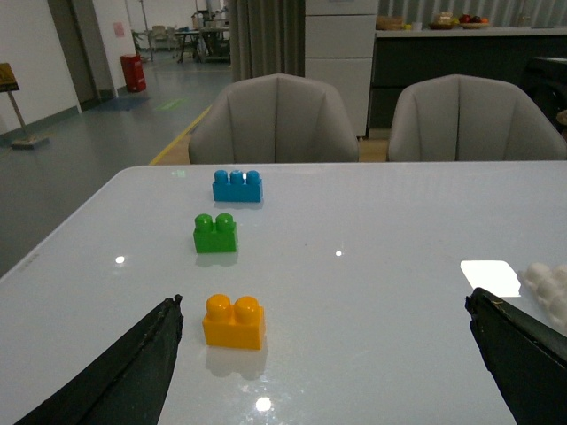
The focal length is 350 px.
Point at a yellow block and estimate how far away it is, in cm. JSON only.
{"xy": [234, 320], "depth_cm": 37.9}
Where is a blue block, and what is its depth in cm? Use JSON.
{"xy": [237, 186], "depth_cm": 69.0}
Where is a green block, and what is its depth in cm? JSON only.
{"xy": [215, 234], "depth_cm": 53.7}
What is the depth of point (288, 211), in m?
0.68
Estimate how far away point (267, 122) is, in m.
1.02
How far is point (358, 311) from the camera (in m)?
0.45
